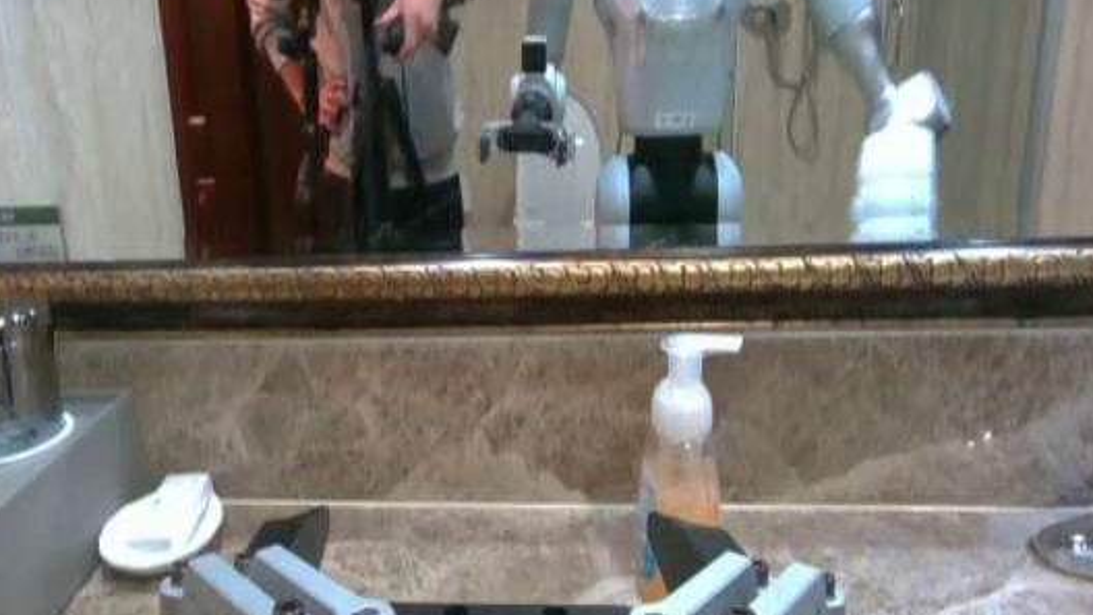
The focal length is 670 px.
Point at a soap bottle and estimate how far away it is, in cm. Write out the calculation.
Position in the image: (680, 475)
Edge pixels: (642, 462), (718, 472)
Span in pixels = √((718 - 642)² + (472 - 462)²) = 77 px
Physical span ≈ 4.5 cm
Depth = focal length × physical span / span in pixels = 670 × 4.5 / 77 = 39.2 cm
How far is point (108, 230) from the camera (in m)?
0.891
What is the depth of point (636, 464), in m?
0.510
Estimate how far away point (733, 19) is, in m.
0.962
